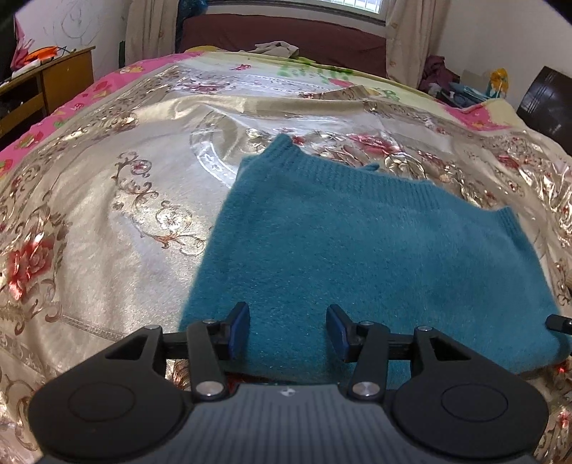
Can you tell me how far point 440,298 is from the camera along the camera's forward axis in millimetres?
192

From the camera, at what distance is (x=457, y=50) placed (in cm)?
133.4

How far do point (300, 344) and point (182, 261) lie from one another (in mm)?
123

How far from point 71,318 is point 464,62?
8.212 feet

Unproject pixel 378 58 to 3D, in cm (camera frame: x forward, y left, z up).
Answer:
(148.5, -64.8, 137.3)

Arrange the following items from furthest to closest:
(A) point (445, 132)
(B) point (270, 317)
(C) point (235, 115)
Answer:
(A) point (445, 132) → (C) point (235, 115) → (B) point (270, 317)

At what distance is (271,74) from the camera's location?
0.738 metres

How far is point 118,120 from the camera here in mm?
373

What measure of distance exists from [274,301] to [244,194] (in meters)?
0.101

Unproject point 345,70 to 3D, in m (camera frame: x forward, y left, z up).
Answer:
(0.929, -0.244, 0.754)

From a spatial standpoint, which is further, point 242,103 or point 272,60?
point 272,60

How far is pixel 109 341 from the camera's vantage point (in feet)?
0.490

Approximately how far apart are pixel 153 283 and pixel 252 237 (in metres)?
0.088

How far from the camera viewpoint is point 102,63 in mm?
1277

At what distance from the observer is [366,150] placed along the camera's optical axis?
1.341 ft

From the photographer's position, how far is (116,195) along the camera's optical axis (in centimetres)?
23.7

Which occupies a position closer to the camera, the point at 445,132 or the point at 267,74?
the point at 445,132

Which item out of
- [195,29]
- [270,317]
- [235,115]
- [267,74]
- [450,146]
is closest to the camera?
[270,317]

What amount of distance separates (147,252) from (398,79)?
6.618 feet

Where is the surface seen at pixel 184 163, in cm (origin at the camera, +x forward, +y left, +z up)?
(29.6, 12.6, 10.3)

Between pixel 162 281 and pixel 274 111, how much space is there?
40.1cm

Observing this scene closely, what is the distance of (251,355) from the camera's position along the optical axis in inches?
5.59

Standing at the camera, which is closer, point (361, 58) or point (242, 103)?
point (242, 103)
